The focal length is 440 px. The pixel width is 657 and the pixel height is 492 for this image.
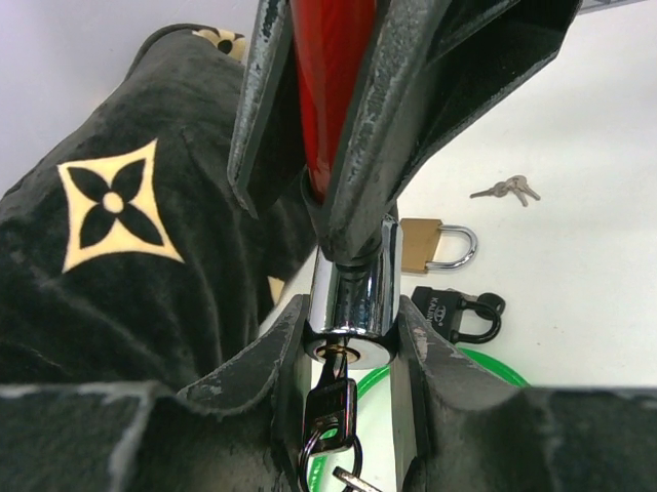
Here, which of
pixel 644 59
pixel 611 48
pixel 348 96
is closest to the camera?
pixel 348 96

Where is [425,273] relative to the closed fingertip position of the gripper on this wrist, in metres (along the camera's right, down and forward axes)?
(0.098, 0.011, 0.329)

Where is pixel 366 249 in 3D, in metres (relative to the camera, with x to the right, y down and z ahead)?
(0.010, 0.001, 0.113)

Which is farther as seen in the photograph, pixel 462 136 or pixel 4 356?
pixel 462 136

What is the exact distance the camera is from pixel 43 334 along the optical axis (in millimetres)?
417

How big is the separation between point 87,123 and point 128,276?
0.20 metres

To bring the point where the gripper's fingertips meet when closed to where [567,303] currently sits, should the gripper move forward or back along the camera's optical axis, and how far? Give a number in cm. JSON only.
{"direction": "forward", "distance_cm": 23.2}

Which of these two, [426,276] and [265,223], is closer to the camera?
[426,276]

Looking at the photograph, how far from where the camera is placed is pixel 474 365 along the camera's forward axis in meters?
0.09

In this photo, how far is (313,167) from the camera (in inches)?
3.53

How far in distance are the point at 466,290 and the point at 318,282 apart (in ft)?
1.17

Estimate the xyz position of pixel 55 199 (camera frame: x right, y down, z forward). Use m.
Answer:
(-0.274, -0.047, 0.464)

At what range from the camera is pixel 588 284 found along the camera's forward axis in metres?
0.38

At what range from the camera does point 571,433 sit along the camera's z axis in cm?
3.1

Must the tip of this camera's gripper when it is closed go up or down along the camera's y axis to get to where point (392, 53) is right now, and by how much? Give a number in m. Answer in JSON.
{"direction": "up", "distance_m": 0.048}

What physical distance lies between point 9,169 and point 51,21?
19.9 cm

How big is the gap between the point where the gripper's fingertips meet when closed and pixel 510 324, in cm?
30.1

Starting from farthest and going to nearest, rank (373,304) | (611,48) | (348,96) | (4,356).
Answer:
(611,48) → (4,356) → (373,304) → (348,96)

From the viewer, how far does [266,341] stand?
0.10 meters

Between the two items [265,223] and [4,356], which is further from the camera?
[265,223]

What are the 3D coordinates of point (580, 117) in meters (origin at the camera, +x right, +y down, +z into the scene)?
(0.287, -0.147, 0.484)

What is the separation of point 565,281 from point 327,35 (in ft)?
1.29

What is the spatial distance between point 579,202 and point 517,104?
182 mm

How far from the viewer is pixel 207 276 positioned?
48.8cm

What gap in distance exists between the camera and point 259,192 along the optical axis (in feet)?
0.28

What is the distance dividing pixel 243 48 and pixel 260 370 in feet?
2.53

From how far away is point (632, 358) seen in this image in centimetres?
33.1
